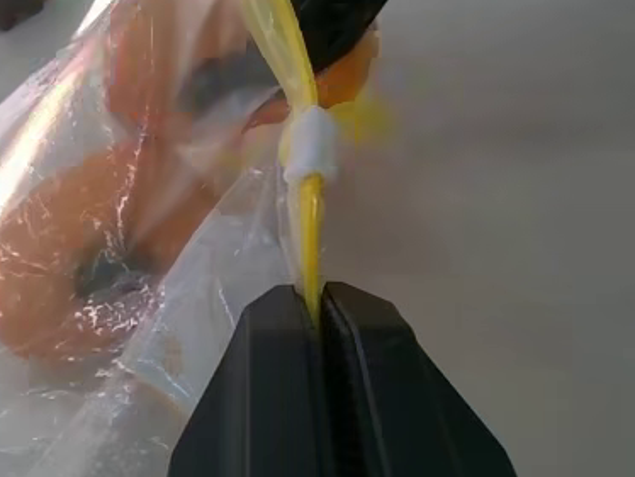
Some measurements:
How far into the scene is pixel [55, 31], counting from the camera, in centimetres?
Roughly 42.6 centimetres
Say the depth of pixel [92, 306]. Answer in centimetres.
Roughly 15.7 centimetres
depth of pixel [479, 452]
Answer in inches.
Roughly 2.7 inches
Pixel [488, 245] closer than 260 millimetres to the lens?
Yes
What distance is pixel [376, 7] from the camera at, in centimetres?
Roughly 16.4 centimetres
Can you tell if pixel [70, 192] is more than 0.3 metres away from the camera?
No
